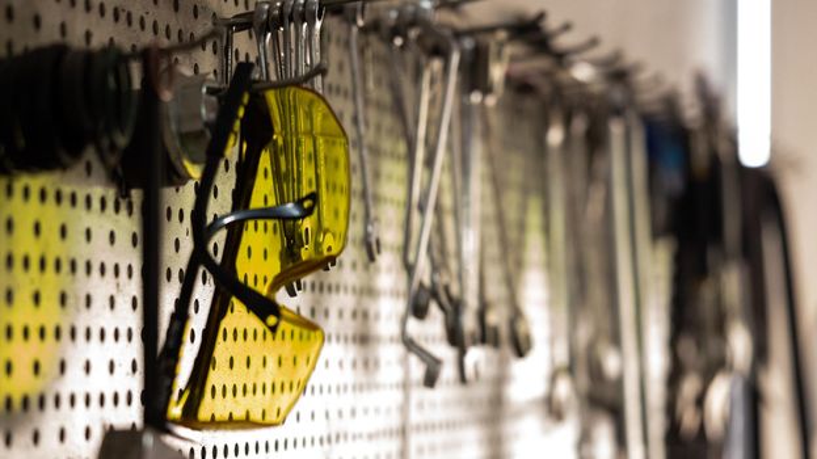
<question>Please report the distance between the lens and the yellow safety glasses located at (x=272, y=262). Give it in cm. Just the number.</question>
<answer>95.1</answer>
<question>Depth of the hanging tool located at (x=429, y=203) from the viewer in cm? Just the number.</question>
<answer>111.6</answer>
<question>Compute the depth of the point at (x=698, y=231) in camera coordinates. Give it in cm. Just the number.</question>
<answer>165.5</answer>
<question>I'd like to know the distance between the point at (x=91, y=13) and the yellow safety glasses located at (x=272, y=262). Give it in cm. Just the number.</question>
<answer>15.2</answer>
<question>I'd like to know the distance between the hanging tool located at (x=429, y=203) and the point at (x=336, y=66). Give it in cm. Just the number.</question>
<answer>11.4</answer>
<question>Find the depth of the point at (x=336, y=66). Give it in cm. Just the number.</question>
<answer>116.9</answer>
